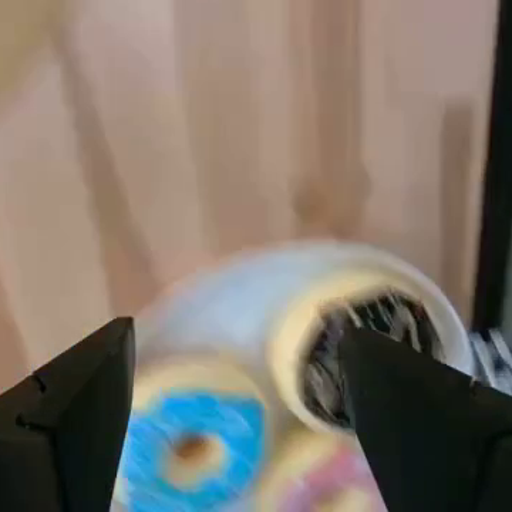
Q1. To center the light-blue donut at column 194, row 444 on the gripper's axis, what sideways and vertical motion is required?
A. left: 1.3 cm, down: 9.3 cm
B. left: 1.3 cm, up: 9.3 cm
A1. A

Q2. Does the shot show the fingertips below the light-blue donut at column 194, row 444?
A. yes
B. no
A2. B

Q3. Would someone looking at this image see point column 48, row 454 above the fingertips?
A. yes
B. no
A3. B

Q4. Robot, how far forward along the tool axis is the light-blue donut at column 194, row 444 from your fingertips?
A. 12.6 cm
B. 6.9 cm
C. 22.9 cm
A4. B

